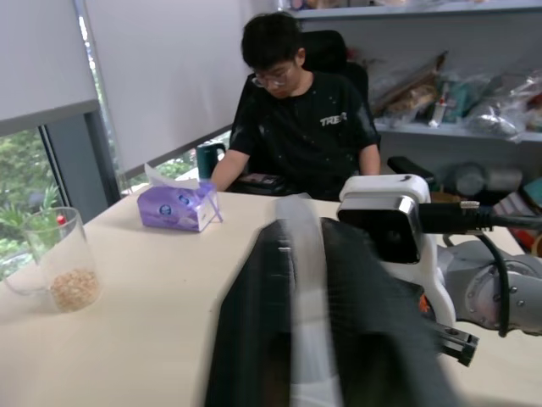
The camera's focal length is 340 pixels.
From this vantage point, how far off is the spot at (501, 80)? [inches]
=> Looks like 52.2 inches.
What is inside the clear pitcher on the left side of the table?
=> Small, light brown pieces
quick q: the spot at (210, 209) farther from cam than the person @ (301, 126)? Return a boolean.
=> False
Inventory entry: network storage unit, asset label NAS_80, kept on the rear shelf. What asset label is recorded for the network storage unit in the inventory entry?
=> The recorded asset label is NAS_80.
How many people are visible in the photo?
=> There is one person visible.
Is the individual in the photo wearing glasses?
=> Yes, the individual is wearing glasses.
